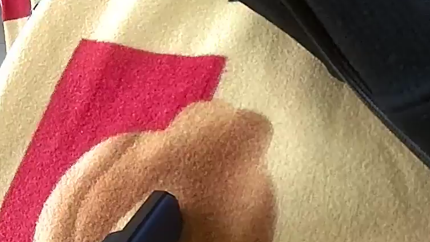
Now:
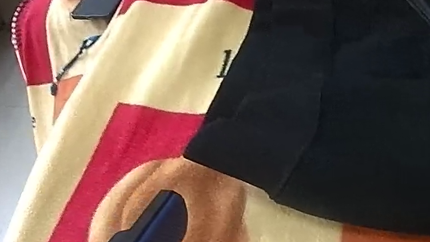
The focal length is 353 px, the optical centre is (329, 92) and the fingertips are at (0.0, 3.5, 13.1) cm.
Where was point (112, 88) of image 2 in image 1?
[75, 18]
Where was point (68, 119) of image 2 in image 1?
[13, 66]
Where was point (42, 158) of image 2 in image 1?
out of view
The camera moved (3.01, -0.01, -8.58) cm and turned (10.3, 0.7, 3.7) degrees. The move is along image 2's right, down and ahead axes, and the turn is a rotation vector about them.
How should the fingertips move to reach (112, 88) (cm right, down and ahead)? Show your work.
Match in image 1: (75, 18)
Lens distortion: too large to triangulate
Estimated depth ~ 23.6 cm
Right of the camera ~ -16.8 cm
Down from the camera ~ -0.3 cm
Offset = (right, down, depth) - fingertips = (-16.8, -0.3, 23.6) - (0.0, 3.5, 13.1) = (-16.8, -3.8, 10.5) cm
Would the fingertips close on that exact spot? no
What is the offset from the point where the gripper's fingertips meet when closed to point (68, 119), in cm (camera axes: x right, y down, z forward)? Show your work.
Match in image 1: (13, 66)
Lens distortion: too large to triangulate
Estimated depth ~ 21.1 cm
Right of the camera ~ -19.5 cm
Down from the camera ~ 2.0 cm
Offset = (right, down, depth) - fingertips = (-19.5, 2.0, 21.1) - (0.0, 3.5, 13.1) = (-19.5, -1.5, 8.0) cm
Would the fingertips close on that exact spot? no
